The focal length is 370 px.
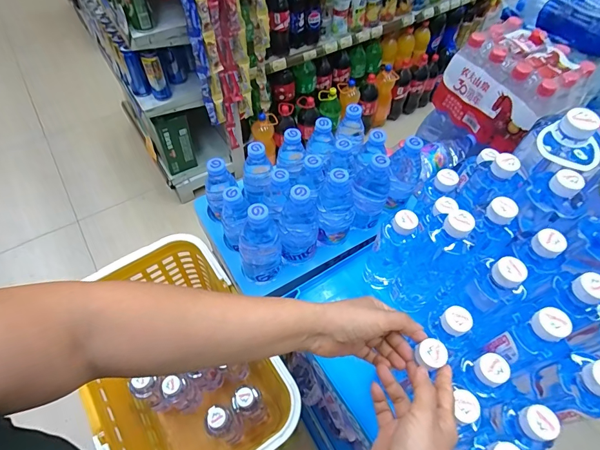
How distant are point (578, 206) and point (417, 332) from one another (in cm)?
27.7

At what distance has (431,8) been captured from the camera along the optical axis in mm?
1702

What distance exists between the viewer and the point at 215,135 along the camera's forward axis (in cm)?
152.1

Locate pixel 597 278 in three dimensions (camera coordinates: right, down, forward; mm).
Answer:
(326, 58, 404)

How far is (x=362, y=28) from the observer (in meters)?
1.562

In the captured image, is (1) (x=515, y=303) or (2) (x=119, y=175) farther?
(2) (x=119, y=175)

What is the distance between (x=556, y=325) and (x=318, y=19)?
1.409 metres

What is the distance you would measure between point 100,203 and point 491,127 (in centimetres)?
158.1

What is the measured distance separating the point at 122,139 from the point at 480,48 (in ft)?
5.684

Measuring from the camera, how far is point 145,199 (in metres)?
1.649

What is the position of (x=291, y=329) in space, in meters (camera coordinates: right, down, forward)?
(-0.008, 0.100, 0.352)

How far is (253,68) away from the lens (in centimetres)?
138.1

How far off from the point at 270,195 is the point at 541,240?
0.420 m

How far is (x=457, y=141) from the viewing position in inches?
32.70

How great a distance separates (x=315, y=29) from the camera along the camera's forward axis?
4.796 feet

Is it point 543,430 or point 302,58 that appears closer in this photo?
point 543,430

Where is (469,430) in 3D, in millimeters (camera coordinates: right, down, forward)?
(180, 219, 393)

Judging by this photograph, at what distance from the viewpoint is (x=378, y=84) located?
1.753 metres

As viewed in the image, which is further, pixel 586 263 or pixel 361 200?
pixel 361 200

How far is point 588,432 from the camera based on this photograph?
1.224 m

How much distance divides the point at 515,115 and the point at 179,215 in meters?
1.405

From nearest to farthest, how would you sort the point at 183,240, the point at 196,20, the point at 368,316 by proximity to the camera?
the point at 368,316 < the point at 183,240 < the point at 196,20

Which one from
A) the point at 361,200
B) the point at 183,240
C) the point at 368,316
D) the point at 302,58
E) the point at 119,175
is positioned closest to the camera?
the point at 368,316
